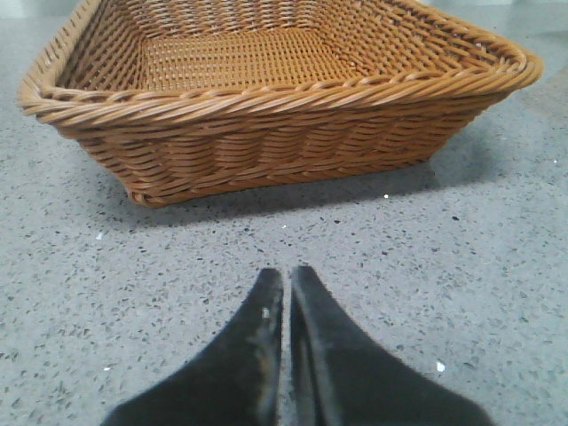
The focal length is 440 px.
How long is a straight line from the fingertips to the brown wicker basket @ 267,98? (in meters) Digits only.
0.093
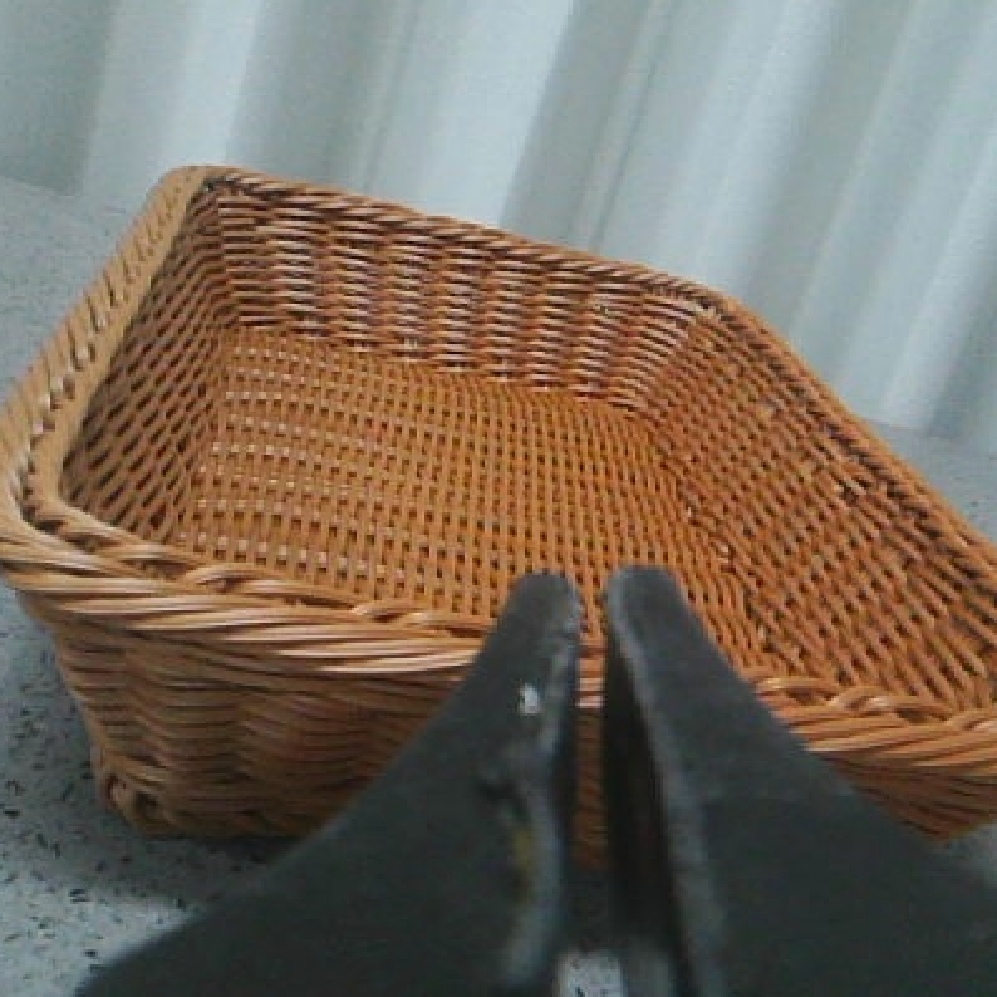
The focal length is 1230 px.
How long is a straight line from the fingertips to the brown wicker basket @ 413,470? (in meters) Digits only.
0.286
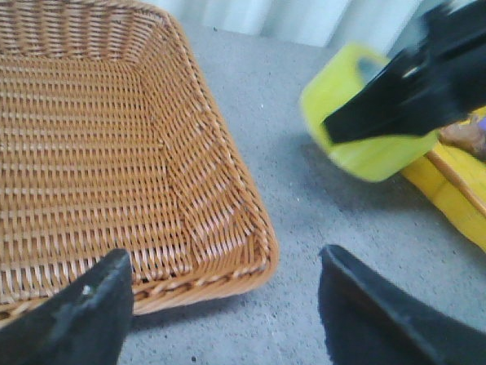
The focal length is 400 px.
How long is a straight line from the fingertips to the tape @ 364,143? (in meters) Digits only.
0.227
